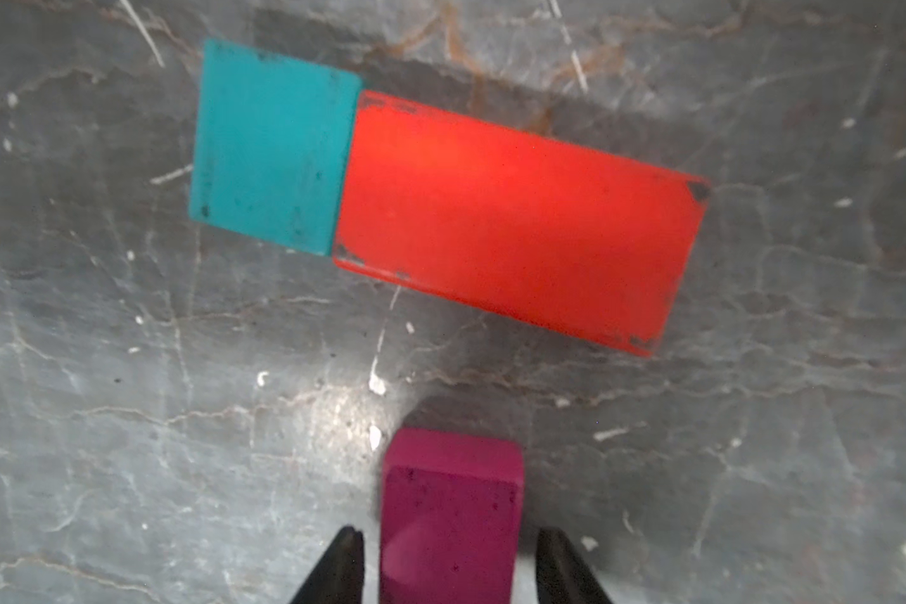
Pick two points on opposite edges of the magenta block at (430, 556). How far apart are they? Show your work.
Real size ~ 2.8 cm
Edge pixels: (379, 554), (515, 561)
Apparent size = sqrt((515 - 379)**2 + (561 - 554)**2) = 136 px
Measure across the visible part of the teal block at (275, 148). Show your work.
Real size ~ 2.8 cm
Edge pixels: (196, 133), (347, 163)
Apparent size = sqrt((347 - 196)**2 + (163 - 133)**2) = 154 px
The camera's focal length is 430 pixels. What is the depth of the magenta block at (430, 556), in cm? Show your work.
Depth = focal length * real size / apparent size = 430 * 2.8 / 136 = 8.9 cm
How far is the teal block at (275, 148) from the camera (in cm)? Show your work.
Depth = focal length * real size / apparent size = 430 * 2.8 / 154 = 7.8 cm
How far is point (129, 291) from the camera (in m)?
0.102
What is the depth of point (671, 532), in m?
0.095
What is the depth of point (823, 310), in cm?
8.2
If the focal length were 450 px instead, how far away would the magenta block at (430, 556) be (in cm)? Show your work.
Depth = focal length * real size / apparent size = 450 * 2.8 / 136 = 9.3 cm
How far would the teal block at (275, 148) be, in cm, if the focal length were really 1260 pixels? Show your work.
Depth = focal length * real size / apparent size = 1260 * 2.8 / 154 = 22.9 cm
